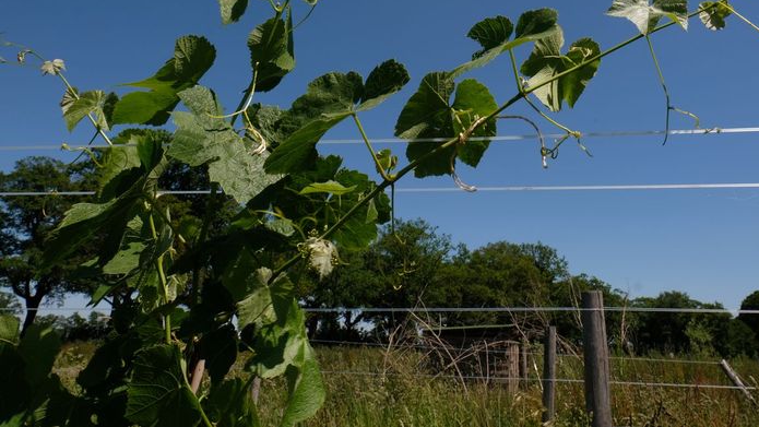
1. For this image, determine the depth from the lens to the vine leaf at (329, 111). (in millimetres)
847mm
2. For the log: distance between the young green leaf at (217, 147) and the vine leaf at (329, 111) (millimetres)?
116mm
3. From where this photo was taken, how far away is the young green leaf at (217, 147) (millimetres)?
819mm
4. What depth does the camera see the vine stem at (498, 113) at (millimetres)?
840mm
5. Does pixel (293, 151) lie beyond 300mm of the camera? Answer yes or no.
yes
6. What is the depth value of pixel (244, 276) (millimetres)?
831mm
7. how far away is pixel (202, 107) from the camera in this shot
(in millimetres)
837mm
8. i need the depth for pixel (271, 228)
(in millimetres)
846mm
